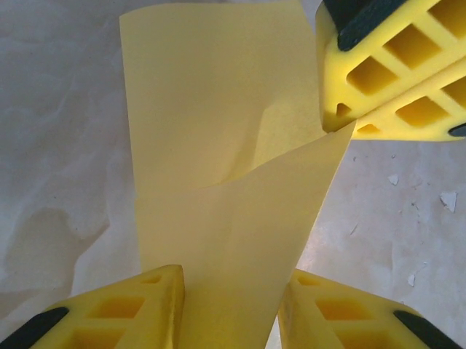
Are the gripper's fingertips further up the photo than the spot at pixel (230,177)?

no

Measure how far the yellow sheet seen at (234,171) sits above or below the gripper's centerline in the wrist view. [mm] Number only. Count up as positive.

17

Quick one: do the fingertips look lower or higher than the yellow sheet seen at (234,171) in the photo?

lower

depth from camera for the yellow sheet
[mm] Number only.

131

